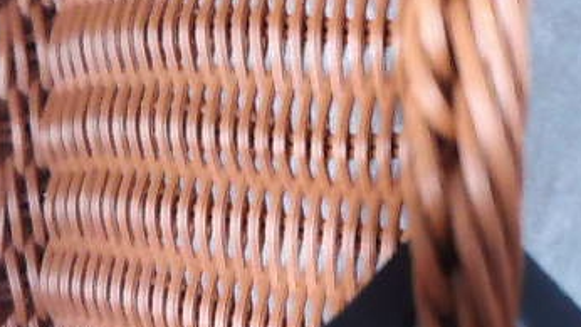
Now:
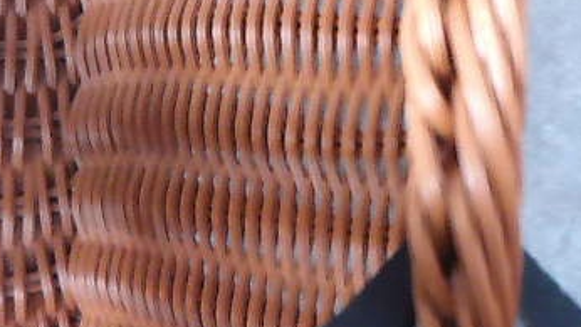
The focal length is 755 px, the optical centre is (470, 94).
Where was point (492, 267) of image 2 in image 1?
moved
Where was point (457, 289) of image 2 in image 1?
moved
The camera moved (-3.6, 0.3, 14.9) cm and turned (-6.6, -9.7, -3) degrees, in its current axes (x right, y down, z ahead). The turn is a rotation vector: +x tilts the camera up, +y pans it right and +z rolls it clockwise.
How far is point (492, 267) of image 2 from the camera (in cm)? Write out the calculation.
Same point in image 1: it moved, so can't triangulate
Estimated depth ≈ 9.1 cm
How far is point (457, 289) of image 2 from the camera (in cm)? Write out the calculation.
Same point in image 1: it moved, so can't triangulate
Estimated depth ≈ 9.2 cm
